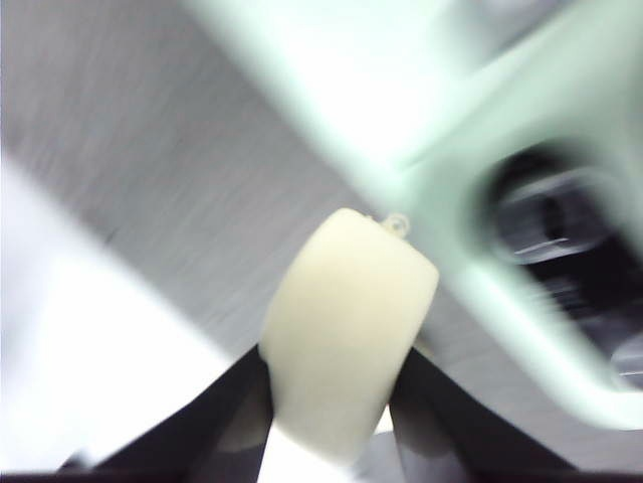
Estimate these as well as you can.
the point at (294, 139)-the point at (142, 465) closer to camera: The point at (142, 465).
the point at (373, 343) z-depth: 96 mm.
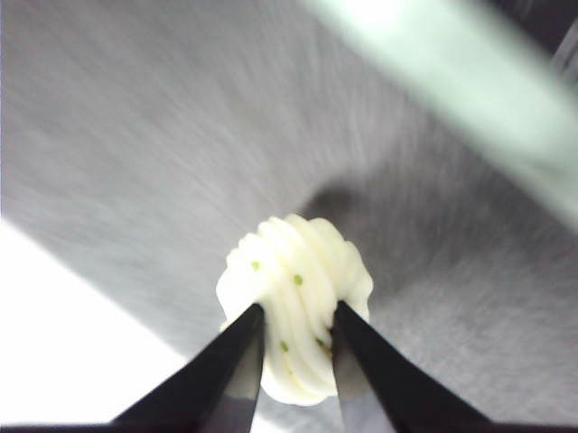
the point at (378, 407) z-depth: 74 mm.
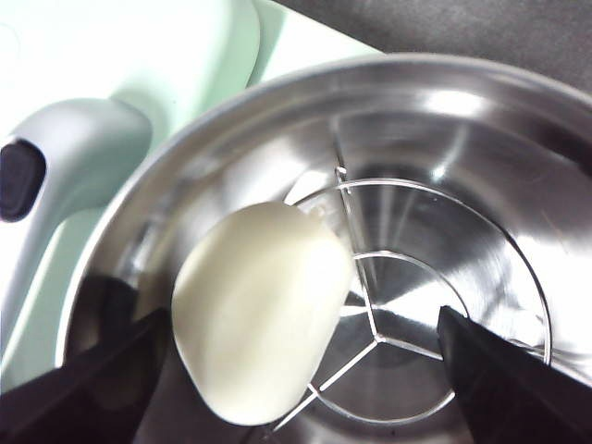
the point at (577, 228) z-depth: 110 mm.
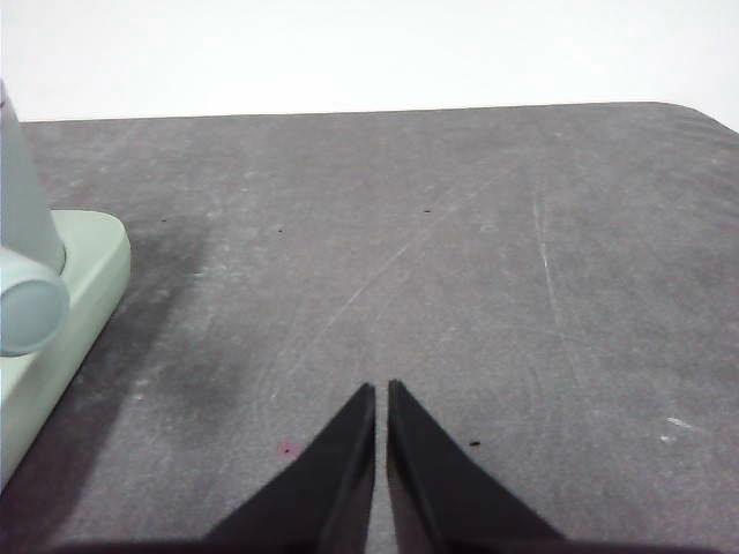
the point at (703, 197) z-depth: 466 mm.
